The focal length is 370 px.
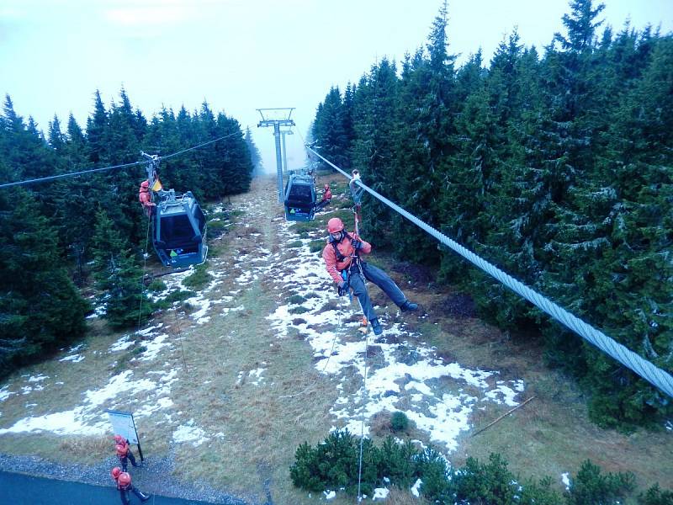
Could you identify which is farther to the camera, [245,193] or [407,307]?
[245,193]

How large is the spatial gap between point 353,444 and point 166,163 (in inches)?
1114

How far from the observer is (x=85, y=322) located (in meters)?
20.7

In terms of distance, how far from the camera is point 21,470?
11.6 m

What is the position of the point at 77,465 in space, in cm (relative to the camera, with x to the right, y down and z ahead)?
(-809, 664, 1168)

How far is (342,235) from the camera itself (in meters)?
8.21

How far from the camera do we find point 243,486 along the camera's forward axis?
10.6 meters

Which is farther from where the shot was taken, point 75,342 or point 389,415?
point 75,342

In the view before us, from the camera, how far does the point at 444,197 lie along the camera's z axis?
63.3 feet

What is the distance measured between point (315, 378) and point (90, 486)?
775 cm

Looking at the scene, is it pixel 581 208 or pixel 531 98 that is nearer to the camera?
pixel 581 208

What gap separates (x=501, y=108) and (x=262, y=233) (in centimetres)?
2272

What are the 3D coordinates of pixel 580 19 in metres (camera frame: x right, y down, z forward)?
(7.82, -7.47, 11.99)

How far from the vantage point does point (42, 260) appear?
18.0m

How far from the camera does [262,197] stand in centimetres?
4872

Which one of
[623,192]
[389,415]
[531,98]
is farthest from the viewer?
[531,98]

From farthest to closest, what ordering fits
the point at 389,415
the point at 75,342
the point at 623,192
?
the point at 75,342, the point at 389,415, the point at 623,192

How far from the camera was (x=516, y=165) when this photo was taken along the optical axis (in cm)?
1377

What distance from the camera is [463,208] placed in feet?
61.6

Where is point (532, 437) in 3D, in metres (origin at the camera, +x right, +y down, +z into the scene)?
(5.95, 5.62, 11.37)

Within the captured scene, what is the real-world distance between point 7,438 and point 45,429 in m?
1.11

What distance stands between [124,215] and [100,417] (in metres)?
16.7

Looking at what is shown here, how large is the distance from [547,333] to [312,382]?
9042mm
